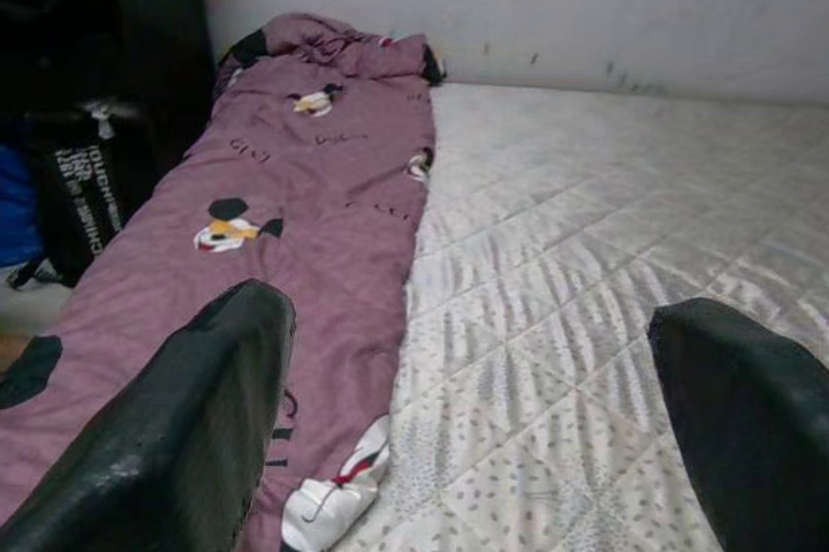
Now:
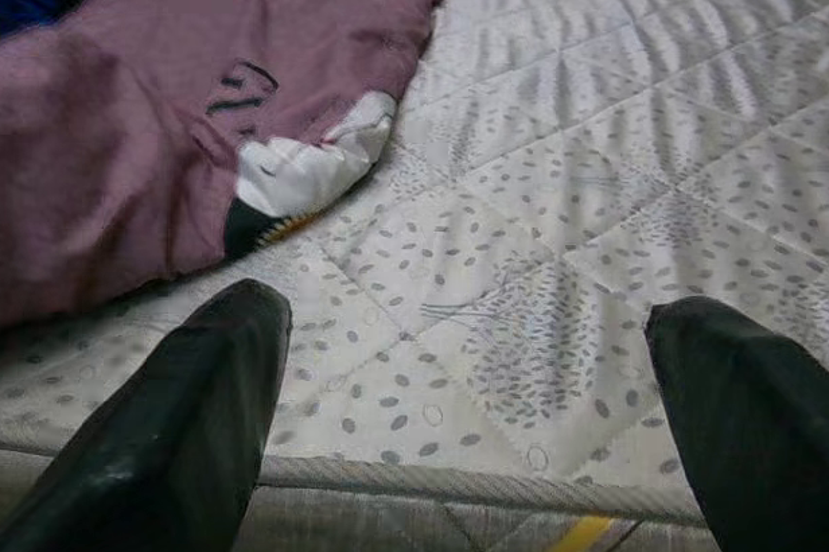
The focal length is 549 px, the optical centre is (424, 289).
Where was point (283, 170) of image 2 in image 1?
[318, 516]
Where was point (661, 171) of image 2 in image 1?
[587, 486]
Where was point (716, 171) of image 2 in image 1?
[624, 486]
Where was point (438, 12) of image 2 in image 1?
[407, 288]
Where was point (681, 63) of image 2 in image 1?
[595, 363]
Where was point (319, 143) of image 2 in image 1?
[341, 482]
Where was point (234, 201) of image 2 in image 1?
[282, 545]
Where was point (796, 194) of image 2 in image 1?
[676, 512]
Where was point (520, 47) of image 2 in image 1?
[475, 336]
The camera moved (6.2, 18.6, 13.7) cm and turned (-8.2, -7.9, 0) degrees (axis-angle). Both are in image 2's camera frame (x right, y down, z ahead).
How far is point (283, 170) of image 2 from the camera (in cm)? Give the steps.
In image 1: (318, 516)
Lens distortion: small
With the camera's turn undone = (318, 516) rotated by (8.2, 7.9, 0) degrees = (398, 426)
Disparity in y = 426 - 170 = 256 px
Pixels from centre = 426 - 289 = 137 px
Depth = (focal length · move down - pixels from centre · move ahead) / disparity = (549 · 18.6 - 137 · 13.7) / 256 = (10211.4 - 1876.9) / 256 = 8334.5 / 256 = 32.6 cm
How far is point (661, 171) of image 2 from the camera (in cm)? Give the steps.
In image 1: (587, 486)
Lens distortion: small
With the camera's turn undone = (587, 486) rotated by (8.2, 7.9, 0) degrees = (665, 409)
Disparity in y = 409 - 171 = 238 px
Pixels from centre = 409 - 289 = 120 px
Depth = (focal length · move down - pixels from centre · move ahead) / disparity = (549 · 18.6 - 120 · 13.7) / 238 = (10211.4 - 1644) / 238 = 8567.4 / 238 = 36.0 cm
